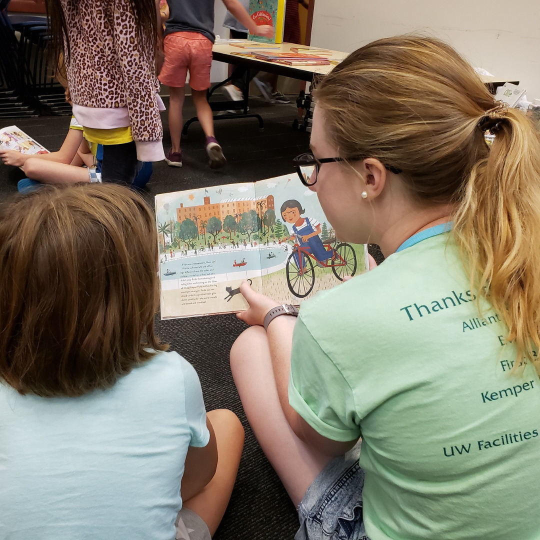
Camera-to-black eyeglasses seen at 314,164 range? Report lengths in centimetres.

93.7 cm.

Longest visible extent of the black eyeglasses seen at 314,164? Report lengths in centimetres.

15.6 cm.

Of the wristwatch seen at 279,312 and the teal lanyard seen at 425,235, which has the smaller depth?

The teal lanyard.

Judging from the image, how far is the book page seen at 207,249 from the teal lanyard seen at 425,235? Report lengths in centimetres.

57.3 cm.

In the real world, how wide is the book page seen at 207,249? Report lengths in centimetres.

20.3 cm.

